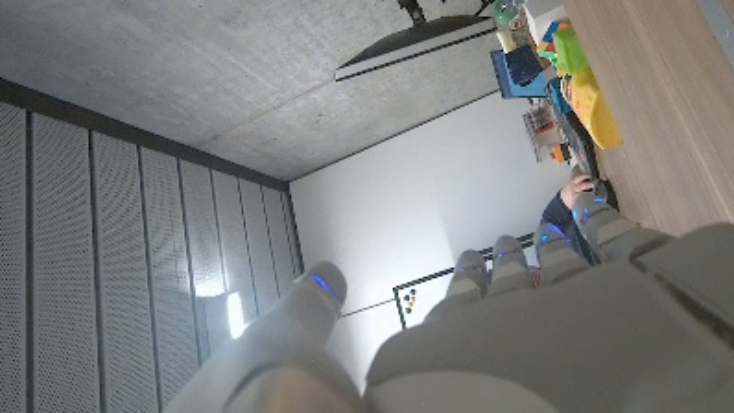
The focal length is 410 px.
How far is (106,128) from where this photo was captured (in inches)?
67.42

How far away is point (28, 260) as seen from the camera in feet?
4.48

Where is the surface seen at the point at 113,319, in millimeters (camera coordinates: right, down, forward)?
(-868, 358, 1532)

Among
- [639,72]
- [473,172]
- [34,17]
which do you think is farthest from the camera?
[473,172]

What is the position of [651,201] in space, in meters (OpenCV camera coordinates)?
(0.310, -0.005, 0.414)

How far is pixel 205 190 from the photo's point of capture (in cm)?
207.7

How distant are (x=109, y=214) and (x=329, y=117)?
1023mm

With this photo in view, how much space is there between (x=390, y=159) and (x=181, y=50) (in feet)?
4.30

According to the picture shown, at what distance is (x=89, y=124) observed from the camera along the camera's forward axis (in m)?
1.66

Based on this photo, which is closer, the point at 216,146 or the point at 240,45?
the point at 240,45

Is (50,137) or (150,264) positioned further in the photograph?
(150,264)

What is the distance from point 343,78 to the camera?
939 millimetres

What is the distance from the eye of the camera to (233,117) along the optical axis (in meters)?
1.94

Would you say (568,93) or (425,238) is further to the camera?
(425,238)

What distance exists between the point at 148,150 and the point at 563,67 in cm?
175.8

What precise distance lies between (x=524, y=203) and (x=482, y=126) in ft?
1.59

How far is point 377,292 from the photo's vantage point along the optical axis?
2407 millimetres

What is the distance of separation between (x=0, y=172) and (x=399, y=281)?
1.72 metres

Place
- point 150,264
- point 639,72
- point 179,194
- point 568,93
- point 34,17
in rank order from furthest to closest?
point 179,194 → point 150,264 → point 34,17 → point 568,93 → point 639,72

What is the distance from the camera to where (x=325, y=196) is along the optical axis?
2625 mm

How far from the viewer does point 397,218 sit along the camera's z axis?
243.0 centimetres

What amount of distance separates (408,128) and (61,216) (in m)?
1.69

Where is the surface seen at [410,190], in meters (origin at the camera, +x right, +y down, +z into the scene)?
(0.271, -0.090, 2.427)
